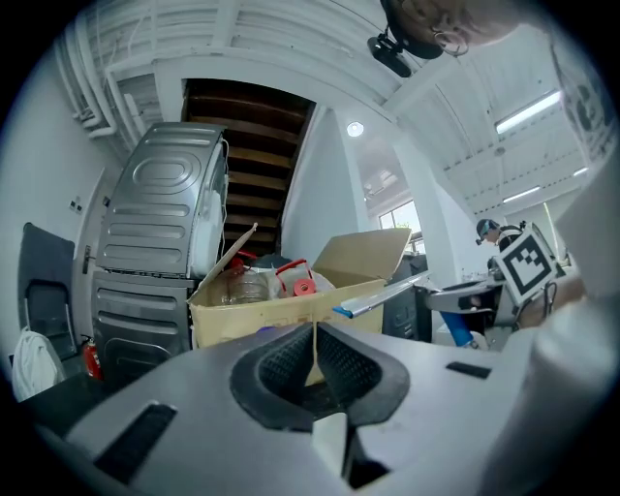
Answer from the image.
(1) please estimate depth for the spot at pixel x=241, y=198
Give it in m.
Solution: 1.673 m
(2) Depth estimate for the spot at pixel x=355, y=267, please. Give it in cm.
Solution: 60.4 cm
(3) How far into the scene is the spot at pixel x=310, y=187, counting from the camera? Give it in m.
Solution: 1.433 m
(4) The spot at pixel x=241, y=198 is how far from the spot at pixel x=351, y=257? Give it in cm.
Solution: 159.5 cm
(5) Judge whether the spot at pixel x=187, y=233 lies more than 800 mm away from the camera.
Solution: no
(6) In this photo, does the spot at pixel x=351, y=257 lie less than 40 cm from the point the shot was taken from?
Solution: no
